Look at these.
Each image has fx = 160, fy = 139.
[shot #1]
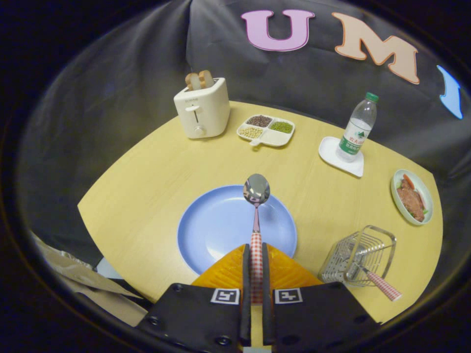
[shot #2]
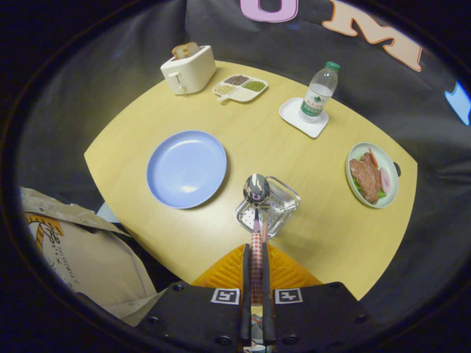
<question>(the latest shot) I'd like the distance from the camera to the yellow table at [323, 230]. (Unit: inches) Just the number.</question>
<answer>12</answer>
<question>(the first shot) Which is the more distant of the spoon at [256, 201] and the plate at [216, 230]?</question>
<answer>plate</answer>
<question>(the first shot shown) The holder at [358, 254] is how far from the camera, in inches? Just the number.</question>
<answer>8</answer>
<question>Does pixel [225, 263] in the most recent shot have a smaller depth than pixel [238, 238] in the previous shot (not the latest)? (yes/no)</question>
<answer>Yes.</answer>
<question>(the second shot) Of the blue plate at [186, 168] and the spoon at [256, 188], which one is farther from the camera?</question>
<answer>blue plate</answer>
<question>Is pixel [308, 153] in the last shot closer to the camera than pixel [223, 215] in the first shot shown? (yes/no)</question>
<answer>No.</answer>
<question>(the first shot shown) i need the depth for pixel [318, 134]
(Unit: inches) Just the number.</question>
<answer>18</answer>
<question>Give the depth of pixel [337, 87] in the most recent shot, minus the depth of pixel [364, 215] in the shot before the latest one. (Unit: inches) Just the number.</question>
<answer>6</answer>
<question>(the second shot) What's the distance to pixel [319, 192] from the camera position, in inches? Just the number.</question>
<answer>13</answer>
